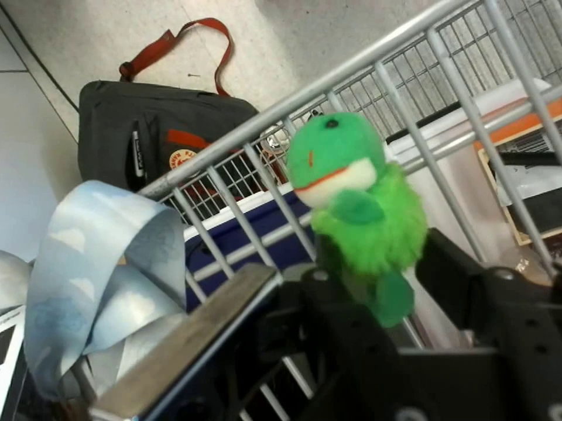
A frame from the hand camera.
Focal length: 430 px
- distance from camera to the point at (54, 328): 20 cm
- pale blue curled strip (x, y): (93, 264)
